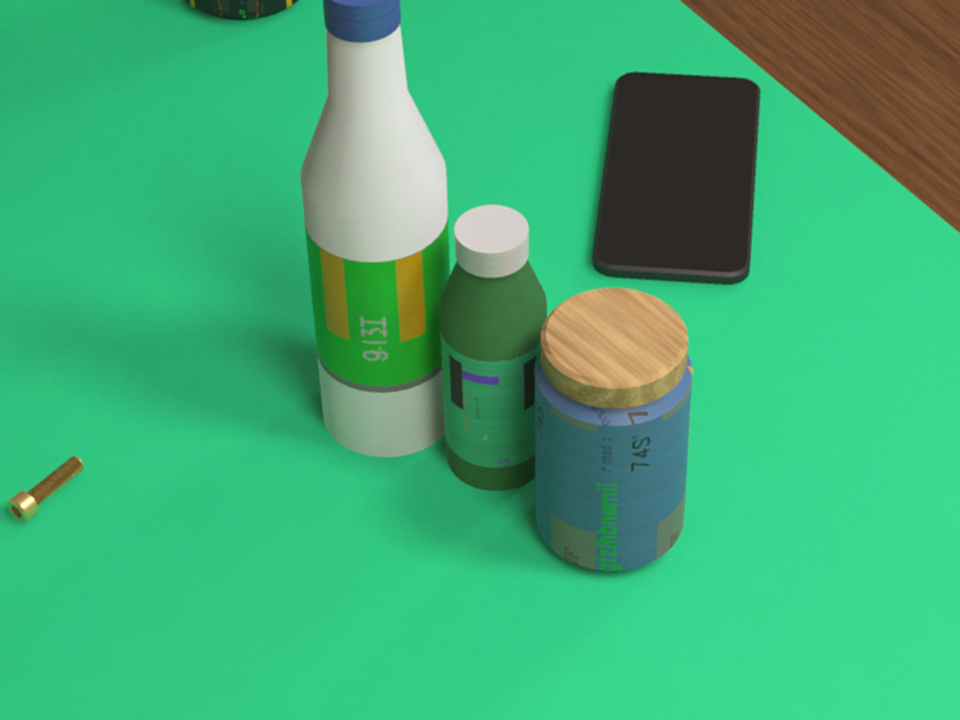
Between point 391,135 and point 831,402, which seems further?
point 831,402

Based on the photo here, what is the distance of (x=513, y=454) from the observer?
1.010 meters

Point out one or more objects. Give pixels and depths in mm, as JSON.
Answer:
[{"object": "bolt", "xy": [43, 490], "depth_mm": 1019}, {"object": "phone", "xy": [679, 179], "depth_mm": 1163}]

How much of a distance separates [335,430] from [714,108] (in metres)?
0.291

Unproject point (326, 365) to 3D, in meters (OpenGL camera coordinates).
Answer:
(-0.067, -0.002, -1.020)

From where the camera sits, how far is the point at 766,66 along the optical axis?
231.7 centimetres

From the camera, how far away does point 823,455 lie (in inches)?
40.77

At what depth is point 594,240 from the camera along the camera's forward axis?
3.718 feet

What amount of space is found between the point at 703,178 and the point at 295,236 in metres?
0.203

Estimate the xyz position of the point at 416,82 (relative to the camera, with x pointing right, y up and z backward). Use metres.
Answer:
(-0.033, 0.146, -1.238)

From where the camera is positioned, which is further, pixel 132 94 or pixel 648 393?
pixel 132 94

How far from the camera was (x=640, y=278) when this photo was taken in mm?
1120

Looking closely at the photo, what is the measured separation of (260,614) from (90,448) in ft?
0.420

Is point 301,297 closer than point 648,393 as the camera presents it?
No

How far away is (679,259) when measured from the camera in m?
1.120

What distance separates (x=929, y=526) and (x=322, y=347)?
271 millimetres

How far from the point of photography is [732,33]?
2.357 m

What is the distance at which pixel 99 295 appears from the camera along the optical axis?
1.122m
